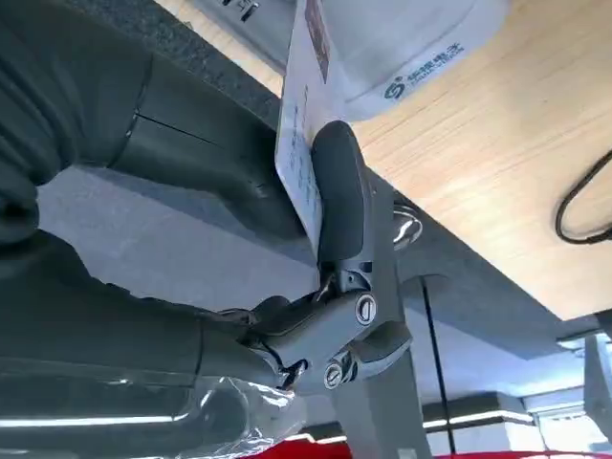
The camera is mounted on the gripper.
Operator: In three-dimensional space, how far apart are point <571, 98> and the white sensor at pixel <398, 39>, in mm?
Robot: 128 mm
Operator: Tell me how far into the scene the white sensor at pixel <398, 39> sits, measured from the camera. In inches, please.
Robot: 6.3 in
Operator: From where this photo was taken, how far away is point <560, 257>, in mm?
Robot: 375 mm
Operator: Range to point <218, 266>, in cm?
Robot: 195.0 cm
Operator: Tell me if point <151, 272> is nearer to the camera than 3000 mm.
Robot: yes
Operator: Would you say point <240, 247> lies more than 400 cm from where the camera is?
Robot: no
